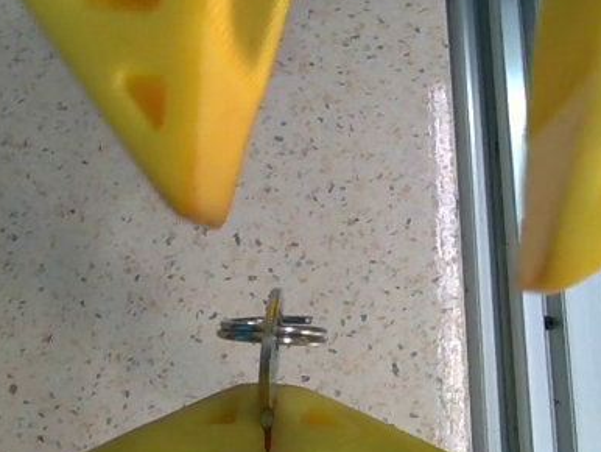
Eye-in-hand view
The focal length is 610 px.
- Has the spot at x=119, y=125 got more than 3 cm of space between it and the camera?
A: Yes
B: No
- A
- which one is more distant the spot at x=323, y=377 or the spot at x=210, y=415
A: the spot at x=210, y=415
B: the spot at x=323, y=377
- B
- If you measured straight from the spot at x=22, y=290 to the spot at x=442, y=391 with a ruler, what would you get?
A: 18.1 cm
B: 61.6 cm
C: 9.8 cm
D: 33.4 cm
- A
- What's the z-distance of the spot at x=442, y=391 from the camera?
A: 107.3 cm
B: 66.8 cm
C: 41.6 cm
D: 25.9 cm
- D
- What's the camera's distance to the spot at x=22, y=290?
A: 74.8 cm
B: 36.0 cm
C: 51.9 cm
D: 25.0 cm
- D
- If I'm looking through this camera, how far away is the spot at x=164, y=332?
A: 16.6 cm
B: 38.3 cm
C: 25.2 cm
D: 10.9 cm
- C
